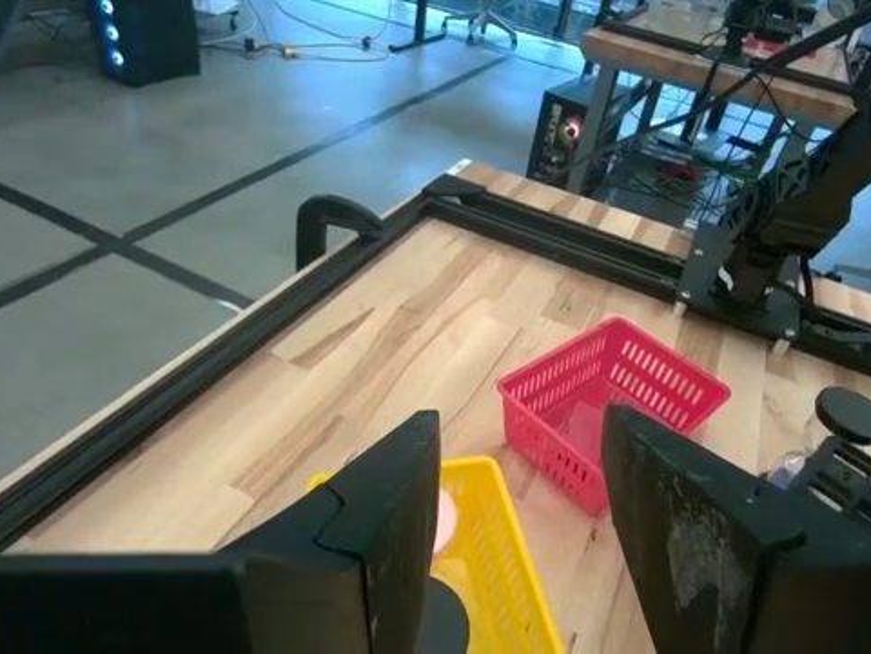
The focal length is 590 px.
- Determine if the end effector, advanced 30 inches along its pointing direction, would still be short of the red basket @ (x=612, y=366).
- No
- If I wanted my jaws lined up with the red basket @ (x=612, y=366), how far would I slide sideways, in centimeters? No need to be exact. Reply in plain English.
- The side-to-side move that centers the gripper on the red basket @ (x=612, y=366) is 11 centimeters to the right.
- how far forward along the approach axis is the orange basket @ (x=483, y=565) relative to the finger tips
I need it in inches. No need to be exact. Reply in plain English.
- Along the gripper's pointing direction, the orange basket @ (x=483, y=565) lies ahead of the fingertips by 7 inches.
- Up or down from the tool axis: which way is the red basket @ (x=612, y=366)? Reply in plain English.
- To aim directly at the red basket @ (x=612, y=366), the end effector must shift, in its own frame, down.
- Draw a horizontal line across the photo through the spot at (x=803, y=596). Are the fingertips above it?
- Yes.
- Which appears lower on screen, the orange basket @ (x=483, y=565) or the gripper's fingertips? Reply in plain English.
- The orange basket @ (x=483, y=565) is lower in the photo.
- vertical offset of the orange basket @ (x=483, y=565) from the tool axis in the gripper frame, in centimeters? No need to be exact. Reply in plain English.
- The TCP, moving up or down in the gripper's frame to center on the orange basket @ (x=483, y=565), needs to go 20 centimeters down.
